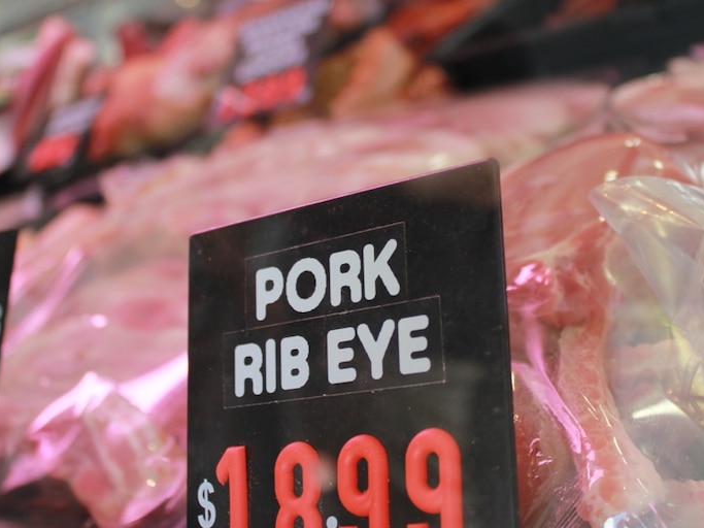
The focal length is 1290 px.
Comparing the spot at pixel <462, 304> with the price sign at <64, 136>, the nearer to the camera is the spot at pixel <462, 304>.
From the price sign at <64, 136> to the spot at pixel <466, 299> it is 27.7 inches.
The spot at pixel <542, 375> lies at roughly 15.6 inches from the camera.
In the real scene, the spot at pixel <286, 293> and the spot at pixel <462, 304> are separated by 2.4 inches, point to point.
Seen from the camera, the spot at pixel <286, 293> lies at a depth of 15.1 inches.
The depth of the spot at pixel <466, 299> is 13.7 inches.
